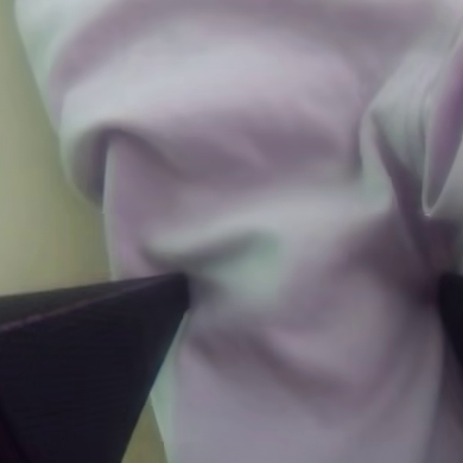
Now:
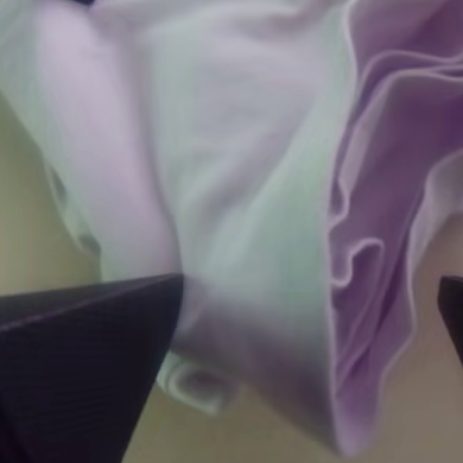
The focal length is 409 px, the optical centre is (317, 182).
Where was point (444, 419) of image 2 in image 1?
out of view
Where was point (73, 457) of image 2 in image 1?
on the gripper
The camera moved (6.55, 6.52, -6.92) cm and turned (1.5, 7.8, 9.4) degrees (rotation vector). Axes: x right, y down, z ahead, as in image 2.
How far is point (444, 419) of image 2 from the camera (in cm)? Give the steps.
In image 1: out of view, so can't triangulate
Depth ≈ 16.0 cm
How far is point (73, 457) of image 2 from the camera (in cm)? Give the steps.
In image 1: it moves with the camera, so can't triangulate
Depth ≈ 5.0 cm
